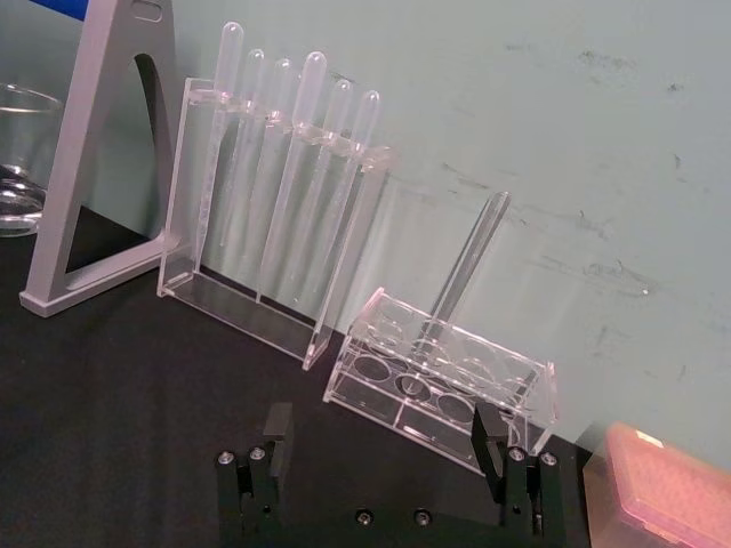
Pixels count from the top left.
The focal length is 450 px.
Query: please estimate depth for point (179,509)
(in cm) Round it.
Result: 24 centimetres.
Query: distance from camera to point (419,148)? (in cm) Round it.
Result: 36 centimetres.
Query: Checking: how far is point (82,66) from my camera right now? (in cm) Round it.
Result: 29 centimetres.
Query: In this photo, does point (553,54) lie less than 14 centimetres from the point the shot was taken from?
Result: No.
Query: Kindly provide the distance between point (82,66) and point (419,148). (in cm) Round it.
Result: 24 centimetres.
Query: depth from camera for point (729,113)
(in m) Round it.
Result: 0.28 metres.
